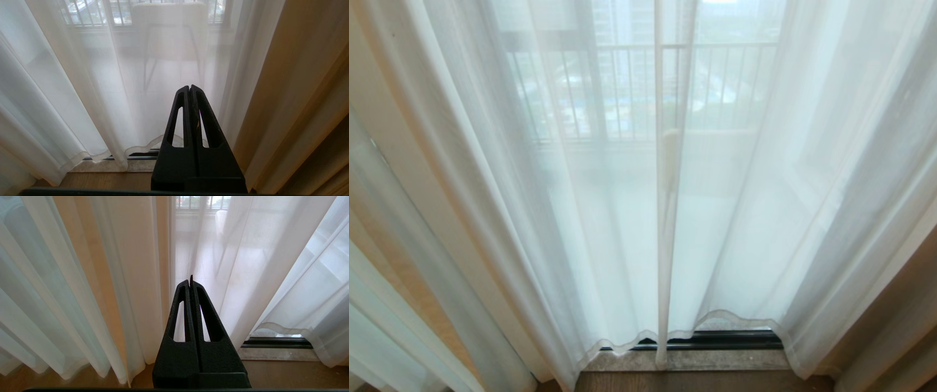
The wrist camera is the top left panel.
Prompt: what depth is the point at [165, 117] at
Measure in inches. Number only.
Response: 36.2

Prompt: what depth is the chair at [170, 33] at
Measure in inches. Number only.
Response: 23.3

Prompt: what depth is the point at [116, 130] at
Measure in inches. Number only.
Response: 34.9

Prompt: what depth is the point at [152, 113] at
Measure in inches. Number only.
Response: 35.2

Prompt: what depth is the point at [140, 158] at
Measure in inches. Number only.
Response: 45.0

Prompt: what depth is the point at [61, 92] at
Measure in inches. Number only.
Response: 28.6

